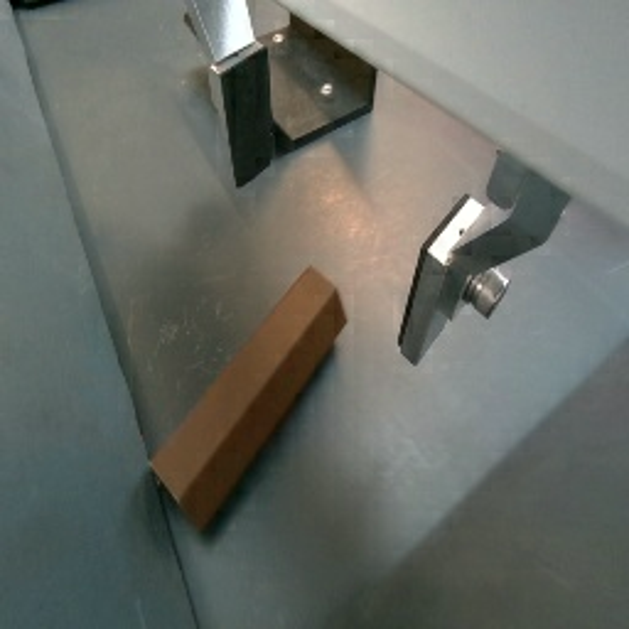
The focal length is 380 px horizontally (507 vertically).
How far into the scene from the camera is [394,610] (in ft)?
0.443

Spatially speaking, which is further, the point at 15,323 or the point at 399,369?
the point at 399,369

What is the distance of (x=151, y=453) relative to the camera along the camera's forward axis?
178 millimetres

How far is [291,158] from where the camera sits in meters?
0.278

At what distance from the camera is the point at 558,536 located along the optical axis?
0.126 m

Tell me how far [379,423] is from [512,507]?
0.200 feet

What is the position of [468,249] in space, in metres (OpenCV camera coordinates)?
(0.044, -0.013, 0.105)

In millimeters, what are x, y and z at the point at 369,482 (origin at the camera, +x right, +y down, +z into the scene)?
(28, 57, 173)

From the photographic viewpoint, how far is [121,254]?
23.5cm

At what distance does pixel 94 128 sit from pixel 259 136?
19.6cm

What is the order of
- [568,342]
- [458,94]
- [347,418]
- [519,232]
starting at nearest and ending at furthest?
[458,94]
[519,232]
[347,418]
[568,342]

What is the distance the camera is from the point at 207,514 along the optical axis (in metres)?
0.150

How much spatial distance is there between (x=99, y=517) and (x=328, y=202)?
0.610 feet

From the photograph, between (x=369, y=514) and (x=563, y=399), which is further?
(x=563, y=399)

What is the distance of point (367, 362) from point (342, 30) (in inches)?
5.42

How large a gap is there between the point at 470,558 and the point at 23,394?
6.81 inches

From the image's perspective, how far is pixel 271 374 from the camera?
164 mm

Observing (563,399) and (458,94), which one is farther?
(563,399)

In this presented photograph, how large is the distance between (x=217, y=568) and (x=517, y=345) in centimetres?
17.2

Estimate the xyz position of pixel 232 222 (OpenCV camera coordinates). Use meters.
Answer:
(-0.049, -0.045, 0.247)

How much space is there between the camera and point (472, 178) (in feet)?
0.885

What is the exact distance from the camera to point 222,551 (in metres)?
0.159

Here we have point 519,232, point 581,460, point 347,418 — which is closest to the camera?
point 519,232
